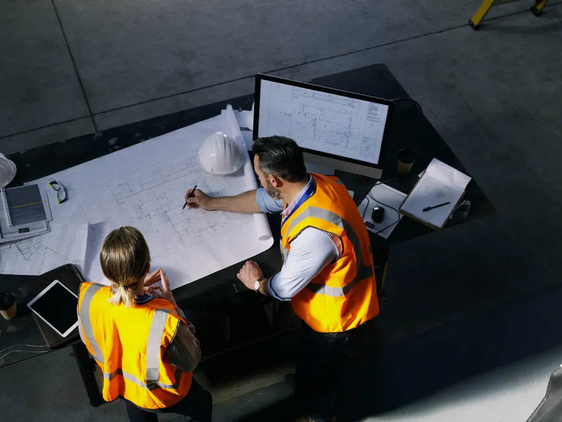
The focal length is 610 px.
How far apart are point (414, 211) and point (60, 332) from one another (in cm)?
160

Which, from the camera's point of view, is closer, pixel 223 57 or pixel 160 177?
pixel 160 177

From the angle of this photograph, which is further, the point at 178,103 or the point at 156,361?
the point at 178,103

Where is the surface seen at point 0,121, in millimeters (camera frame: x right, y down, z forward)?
(-2102, -671, 4483)

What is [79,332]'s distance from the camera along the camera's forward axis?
89.8 inches

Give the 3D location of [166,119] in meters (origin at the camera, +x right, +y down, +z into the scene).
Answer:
(-0.60, -0.48, 3.17)

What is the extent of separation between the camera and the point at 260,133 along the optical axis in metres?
2.86

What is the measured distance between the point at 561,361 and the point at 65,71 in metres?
4.06

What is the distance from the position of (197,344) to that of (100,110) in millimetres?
2888

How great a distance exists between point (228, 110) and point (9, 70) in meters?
2.62

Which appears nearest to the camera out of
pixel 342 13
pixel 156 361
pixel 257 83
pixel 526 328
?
pixel 156 361

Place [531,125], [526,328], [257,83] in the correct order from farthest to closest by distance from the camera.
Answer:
[531,125]
[526,328]
[257,83]

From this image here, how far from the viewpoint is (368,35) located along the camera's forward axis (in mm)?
5308

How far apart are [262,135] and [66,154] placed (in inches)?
38.7

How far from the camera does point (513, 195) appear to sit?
165 inches

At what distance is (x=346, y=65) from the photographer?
506cm

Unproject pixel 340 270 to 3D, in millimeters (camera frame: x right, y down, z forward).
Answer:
(220, 223, 2316)

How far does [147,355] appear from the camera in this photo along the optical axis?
2035 mm

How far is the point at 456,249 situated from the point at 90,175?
2.29 meters

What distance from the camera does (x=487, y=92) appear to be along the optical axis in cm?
487

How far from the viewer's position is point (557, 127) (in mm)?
4635

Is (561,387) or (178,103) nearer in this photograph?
(561,387)

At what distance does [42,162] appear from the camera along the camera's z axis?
293 centimetres
